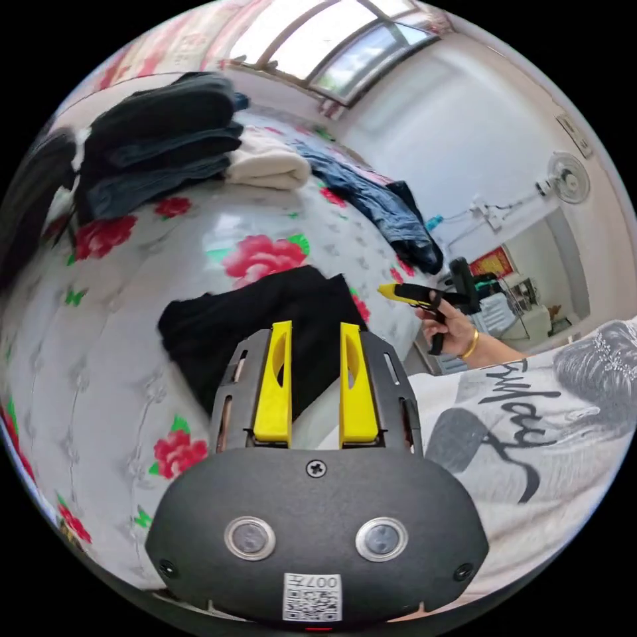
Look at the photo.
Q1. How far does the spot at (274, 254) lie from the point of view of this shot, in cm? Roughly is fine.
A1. approx. 31 centimetres

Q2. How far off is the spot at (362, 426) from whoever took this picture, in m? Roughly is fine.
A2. approx. 0.06 metres

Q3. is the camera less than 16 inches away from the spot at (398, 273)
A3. no

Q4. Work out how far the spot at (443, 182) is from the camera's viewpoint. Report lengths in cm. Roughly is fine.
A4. approx. 106 centimetres

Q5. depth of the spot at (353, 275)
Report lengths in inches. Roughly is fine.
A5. approx. 16 inches

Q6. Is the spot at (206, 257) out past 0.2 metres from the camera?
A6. yes

